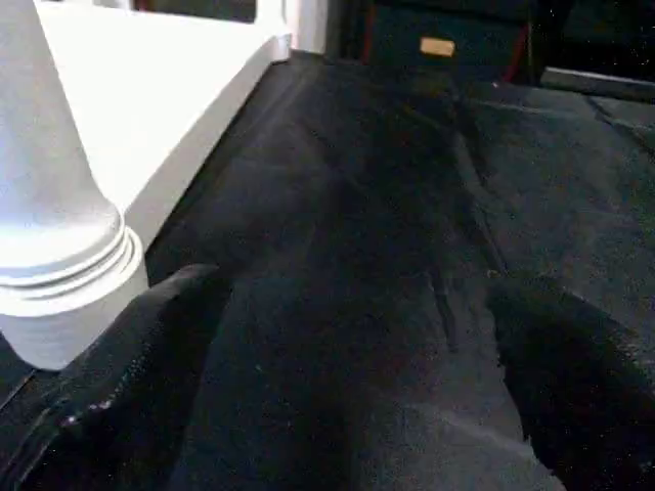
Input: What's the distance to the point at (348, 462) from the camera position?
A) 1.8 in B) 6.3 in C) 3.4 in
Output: B) 6.3 in
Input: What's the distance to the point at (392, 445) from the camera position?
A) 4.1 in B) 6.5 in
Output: B) 6.5 in
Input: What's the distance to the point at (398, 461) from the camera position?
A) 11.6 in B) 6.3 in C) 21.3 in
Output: B) 6.3 in
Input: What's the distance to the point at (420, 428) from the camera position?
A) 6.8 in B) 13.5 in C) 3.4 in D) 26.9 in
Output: A) 6.8 in
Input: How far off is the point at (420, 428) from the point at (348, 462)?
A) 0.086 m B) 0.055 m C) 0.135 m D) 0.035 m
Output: D) 0.035 m
